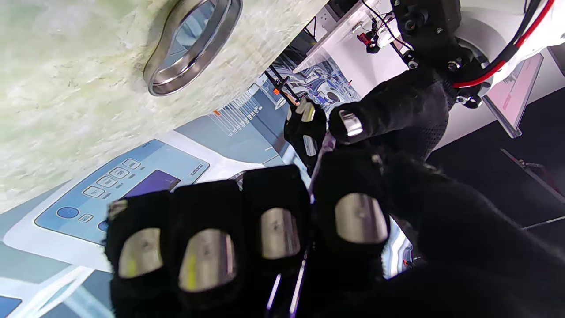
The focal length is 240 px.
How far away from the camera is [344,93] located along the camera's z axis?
2.90 metres

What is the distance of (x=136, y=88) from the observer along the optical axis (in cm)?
35.4

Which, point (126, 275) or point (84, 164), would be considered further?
point (84, 164)

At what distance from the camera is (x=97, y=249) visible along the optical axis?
0.45 meters

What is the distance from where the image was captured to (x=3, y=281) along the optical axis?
35.2 cm

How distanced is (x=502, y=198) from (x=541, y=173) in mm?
491

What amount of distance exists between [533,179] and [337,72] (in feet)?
8.87

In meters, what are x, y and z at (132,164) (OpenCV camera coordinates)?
(-0.359, 0.012, 0.580)

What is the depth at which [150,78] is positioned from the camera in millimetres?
322

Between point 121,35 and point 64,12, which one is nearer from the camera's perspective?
point 64,12

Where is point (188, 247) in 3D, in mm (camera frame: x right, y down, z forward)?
(-25, 24, 65)

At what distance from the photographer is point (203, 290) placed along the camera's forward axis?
61mm

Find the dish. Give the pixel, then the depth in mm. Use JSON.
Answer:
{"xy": [195, 44], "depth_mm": 383}

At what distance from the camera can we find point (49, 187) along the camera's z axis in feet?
1.35

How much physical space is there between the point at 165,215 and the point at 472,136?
432.4 centimetres

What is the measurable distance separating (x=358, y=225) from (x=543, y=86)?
4.19 meters

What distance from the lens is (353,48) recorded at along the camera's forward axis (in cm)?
339.6

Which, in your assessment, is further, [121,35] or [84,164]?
[84,164]
